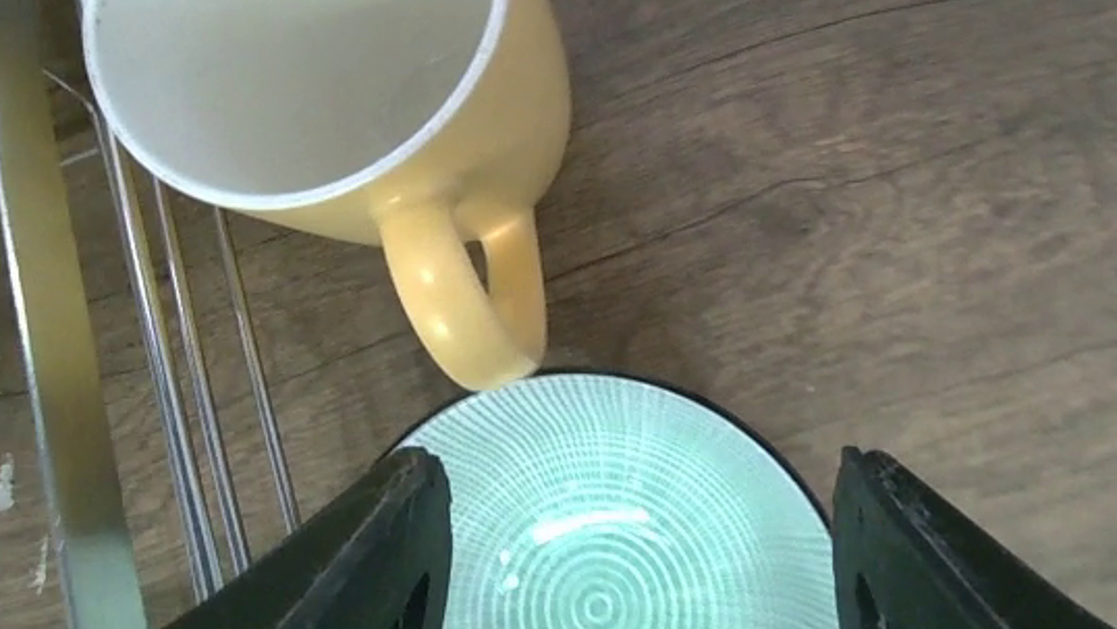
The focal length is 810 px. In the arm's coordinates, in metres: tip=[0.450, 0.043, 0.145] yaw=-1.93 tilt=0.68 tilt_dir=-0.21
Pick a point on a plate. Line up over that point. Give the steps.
Plate: pixel (644, 555)
Going straight down, the gripper lands at: (686, 454)
Gap right in the picture ≈ -0.012 m
Gap up in the picture ≈ -0.025 m
Picture right, in the arm's axes = (cos(yaw), sin(yaw)) = (cos(-1.93), sin(-1.93)) = (-0.352, -0.936)
Picture up, in the arm's axes = (-sin(yaw), cos(yaw)) = (0.936, -0.352)
Move = gap right × picture right + gap up × picture up = -0.012 × (-0.352, -0.936) + (-0.025) × (0.936, -0.352) = (-0.019, 0.020) m
Goal = tip + move = (0.450, 0.043) + (-0.019, 0.020) = (0.431, 0.063) m
Distance to move = √((-0.019)² + 0.020²) = 0.028 m
Lined up before the move (within 0.02 m)? 0.028 ≥ 0.02, so no
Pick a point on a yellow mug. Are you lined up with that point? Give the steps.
Yellow mug: pixel (327, 52)
Going straight down, the gripper lands at: (686, 454)
Gap right in the picture ≈ -0.093 m
Gap up in the picture ≈ 0.100 m
Picture right, in the arm's axes = (cos(yaw), sin(yaw)) = (cos(-1.93), sin(-1.93)) = (-0.352, -0.936)
Picture up, in the arm's axes = (-sin(yaw), cos(yaw)) = (0.936, -0.352)
Move = gap right × picture right + gap up × picture up = -0.093 × (-0.352, -0.936) + 0.100 × (0.936, -0.352) = (0.126, 0.052) m
Goal = tip + move = (0.450, 0.043) + (0.126, 0.052) = (0.576, 0.095) m
Distance to move = √(0.126² + 0.052²) = 0.136 m
Lined up (within 0.02 m)? 0.136 ≥ 0.02, so no
